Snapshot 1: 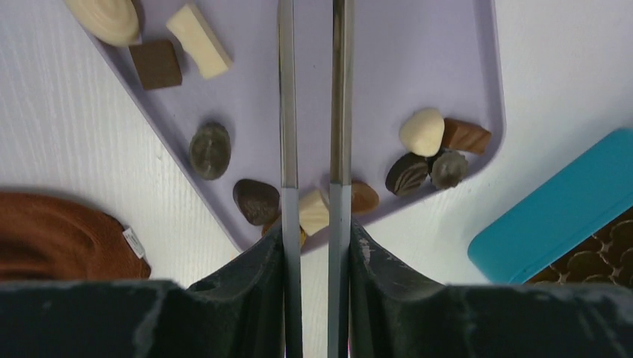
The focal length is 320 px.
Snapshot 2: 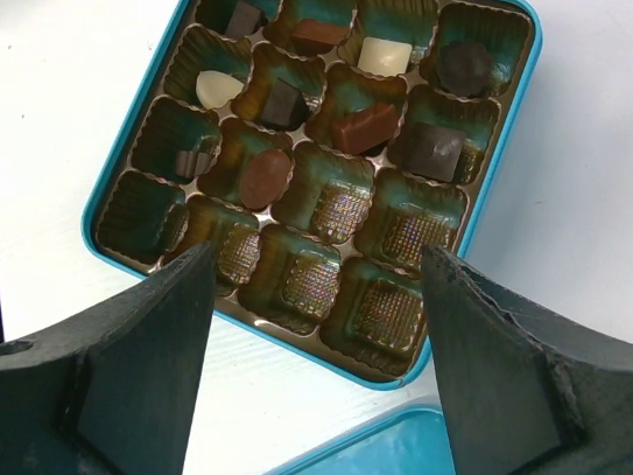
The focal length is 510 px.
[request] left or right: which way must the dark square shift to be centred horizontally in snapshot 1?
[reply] right
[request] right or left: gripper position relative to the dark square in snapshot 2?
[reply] left
